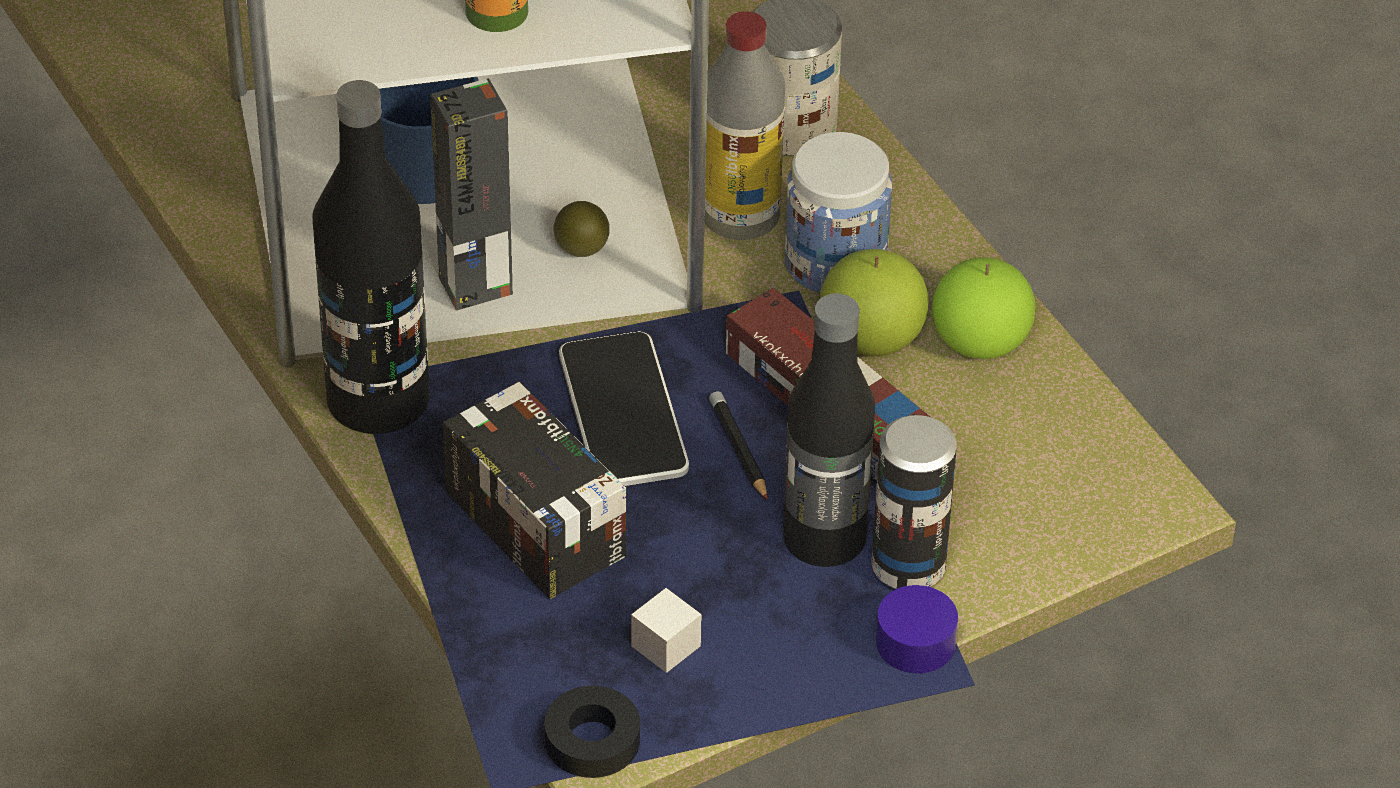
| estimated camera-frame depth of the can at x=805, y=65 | 306cm |
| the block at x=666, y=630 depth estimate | 276cm |
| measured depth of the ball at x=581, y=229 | 302cm |
